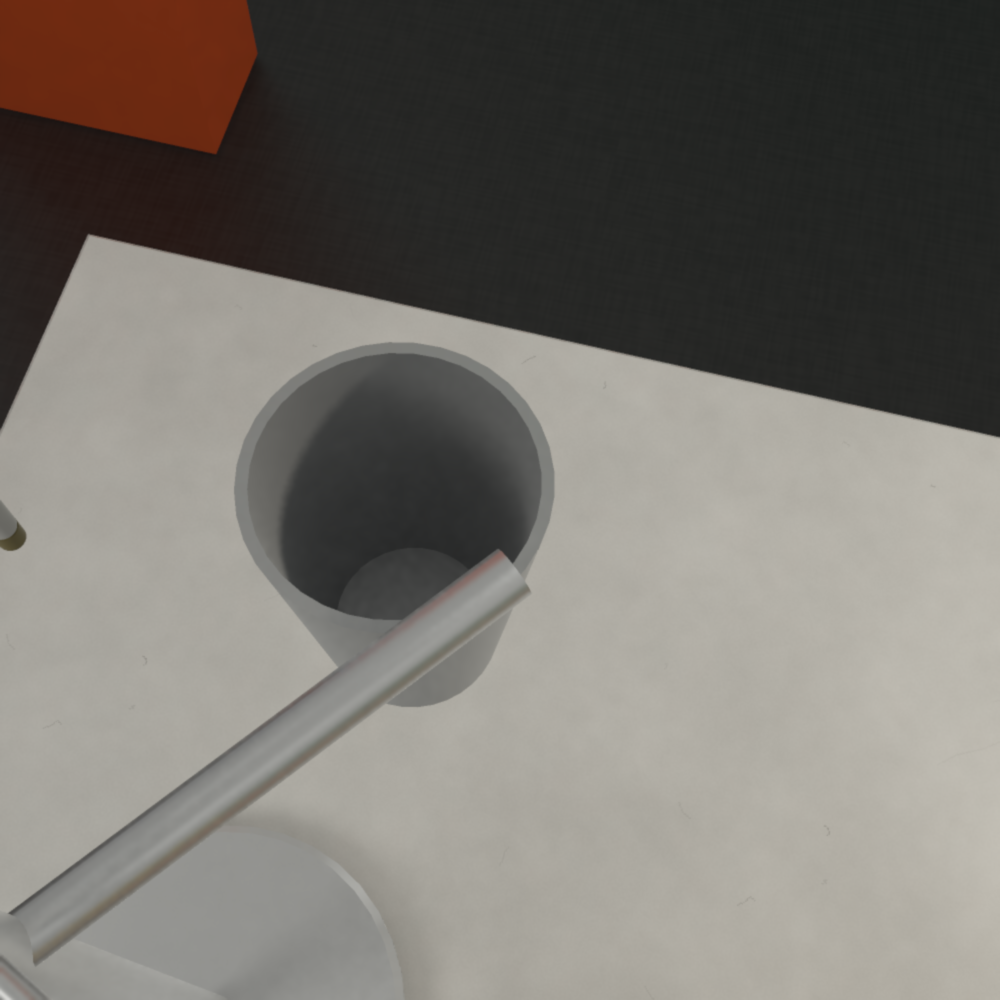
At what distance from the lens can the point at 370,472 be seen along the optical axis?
0.36 m

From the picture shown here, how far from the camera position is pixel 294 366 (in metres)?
0.62

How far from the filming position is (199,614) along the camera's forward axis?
1.867 feet

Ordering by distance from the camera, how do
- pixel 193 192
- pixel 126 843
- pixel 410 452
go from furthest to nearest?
pixel 193 192 → pixel 410 452 → pixel 126 843

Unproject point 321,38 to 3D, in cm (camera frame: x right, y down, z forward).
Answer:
(-20.2, -52.2, 151.9)

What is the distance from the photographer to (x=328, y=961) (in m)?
0.50

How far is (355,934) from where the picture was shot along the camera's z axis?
19.87 inches

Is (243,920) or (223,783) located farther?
(243,920)

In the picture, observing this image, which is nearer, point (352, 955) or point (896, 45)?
point (352, 955)

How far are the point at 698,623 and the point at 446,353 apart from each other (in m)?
0.28

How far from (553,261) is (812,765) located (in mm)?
931

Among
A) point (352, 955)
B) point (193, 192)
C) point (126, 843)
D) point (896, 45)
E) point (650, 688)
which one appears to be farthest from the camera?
point (896, 45)

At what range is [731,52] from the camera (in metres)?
1.52

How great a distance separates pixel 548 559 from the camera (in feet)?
1.91

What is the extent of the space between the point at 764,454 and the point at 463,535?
0.26 m

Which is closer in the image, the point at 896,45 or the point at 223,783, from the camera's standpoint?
the point at 223,783

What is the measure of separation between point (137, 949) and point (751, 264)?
1073 millimetres

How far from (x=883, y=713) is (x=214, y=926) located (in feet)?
0.92

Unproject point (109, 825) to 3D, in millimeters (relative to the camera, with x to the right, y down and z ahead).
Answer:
(-155, 129, 533)

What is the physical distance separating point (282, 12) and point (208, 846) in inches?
48.66

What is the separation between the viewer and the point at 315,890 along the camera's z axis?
51.1cm

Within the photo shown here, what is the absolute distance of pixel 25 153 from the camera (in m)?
1.45

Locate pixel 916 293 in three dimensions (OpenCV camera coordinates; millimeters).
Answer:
(433, -215, 1397)
